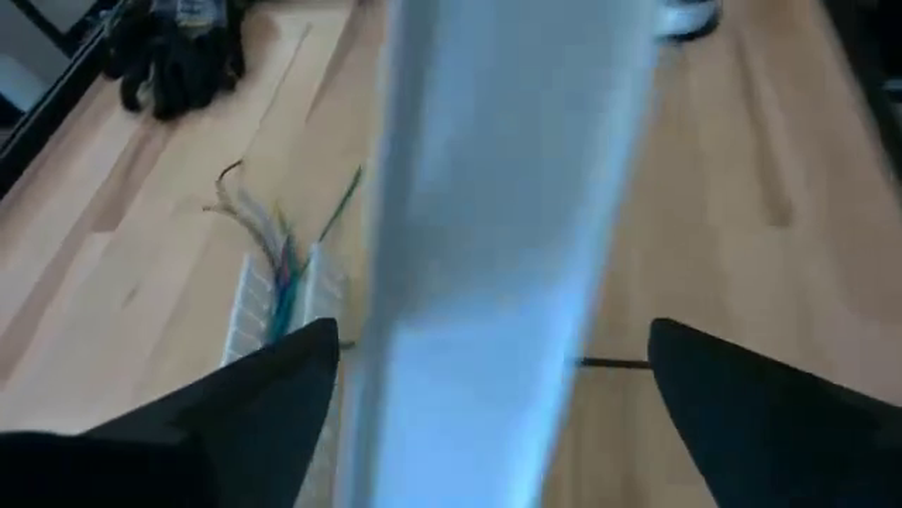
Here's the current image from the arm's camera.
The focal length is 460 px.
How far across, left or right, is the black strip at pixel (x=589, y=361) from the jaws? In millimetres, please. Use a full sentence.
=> Measured sideways from the fingers, the position of the black strip at pixel (x=589, y=361) is 72 mm right.
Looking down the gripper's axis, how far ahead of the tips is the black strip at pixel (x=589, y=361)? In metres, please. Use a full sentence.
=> Along where the gripper points, the separation between its tips and the black strip at pixel (x=589, y=361) is 0.144 m.
